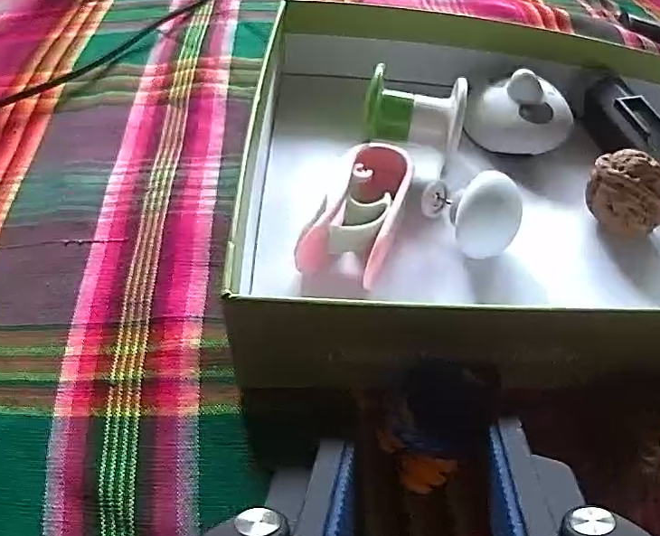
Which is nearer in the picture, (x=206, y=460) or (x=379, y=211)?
(x=206, y=460)

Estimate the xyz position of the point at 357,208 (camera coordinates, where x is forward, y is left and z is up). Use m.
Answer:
(0.154, -0.007, 0.016)

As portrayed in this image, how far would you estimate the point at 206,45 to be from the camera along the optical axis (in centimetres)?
23.7

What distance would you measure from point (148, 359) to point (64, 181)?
0.267ft

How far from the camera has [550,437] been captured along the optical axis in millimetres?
128

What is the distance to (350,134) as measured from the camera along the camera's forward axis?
20.0 centimetres

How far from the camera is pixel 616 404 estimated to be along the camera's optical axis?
0.134m

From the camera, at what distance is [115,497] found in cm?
11.4

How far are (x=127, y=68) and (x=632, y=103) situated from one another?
217 millimetres

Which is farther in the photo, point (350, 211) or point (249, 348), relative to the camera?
point (350, 211)

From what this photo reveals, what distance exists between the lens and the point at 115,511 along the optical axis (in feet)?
0.368

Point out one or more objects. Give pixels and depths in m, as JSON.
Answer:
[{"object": "green box", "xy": [567, 338], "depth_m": 0.116}, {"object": "walnut", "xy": [630, 192], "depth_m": 0.158}, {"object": "white knob", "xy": [490, 211], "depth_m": 0.150}, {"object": "green-white spool", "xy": [418, 108], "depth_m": 0.171}, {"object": "pink clip", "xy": [354, 211], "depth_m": 0.155}]

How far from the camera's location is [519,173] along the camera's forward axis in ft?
0.634

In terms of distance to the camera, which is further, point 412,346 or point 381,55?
point 381,55

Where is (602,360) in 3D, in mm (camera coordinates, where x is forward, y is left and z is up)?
(125, -67, -23)

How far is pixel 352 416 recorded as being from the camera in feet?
0.430

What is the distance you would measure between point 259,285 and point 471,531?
0.084 metres

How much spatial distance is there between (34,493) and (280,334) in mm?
73
